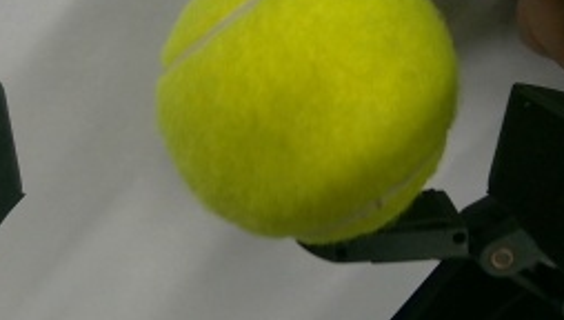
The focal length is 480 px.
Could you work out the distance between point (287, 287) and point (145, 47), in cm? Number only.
11.8
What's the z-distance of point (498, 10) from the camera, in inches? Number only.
8.2
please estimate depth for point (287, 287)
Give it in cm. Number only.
21.4
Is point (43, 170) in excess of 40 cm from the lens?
No.
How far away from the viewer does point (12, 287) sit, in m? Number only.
0.180
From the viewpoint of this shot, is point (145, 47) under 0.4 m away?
Yes.
